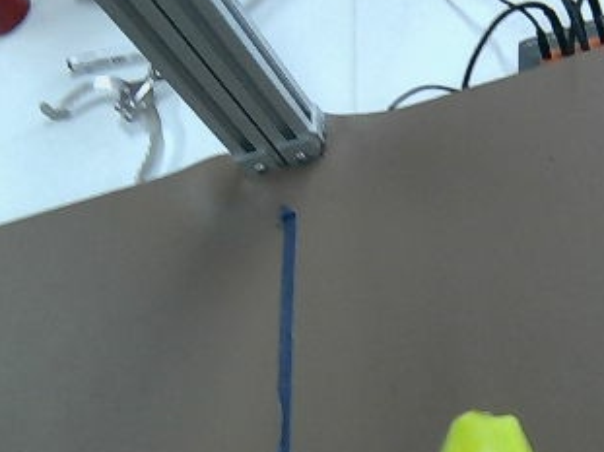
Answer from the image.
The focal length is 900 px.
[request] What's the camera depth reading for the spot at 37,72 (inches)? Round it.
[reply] 42 inches.
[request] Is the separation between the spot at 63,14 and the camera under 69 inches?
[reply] Yes.
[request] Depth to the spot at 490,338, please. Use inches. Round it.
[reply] 20 inches.
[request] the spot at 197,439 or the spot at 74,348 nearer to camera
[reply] The spot at 197,439.
